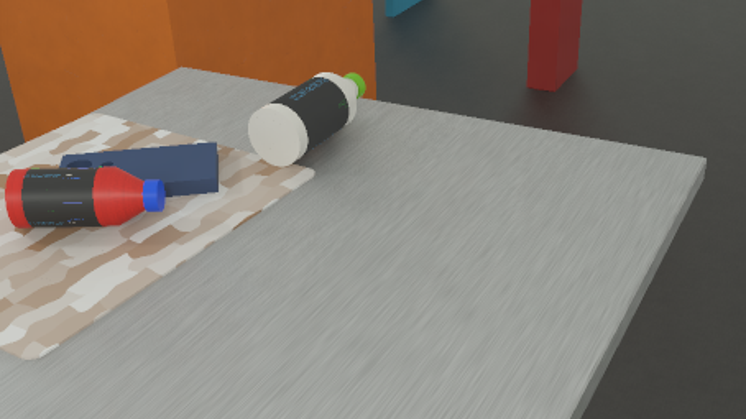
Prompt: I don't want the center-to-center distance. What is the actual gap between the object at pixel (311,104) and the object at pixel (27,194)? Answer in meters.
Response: 0.13 m

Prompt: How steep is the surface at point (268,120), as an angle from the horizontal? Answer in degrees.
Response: 90°

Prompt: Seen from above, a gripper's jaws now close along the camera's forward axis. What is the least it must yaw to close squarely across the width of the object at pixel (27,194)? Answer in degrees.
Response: 2°

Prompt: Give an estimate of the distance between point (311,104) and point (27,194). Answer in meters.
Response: 0.30 m

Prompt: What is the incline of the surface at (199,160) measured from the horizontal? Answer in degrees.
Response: 0°

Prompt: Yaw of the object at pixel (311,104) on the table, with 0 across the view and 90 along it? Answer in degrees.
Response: 60°

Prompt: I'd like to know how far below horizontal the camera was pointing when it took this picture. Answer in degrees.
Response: 28°

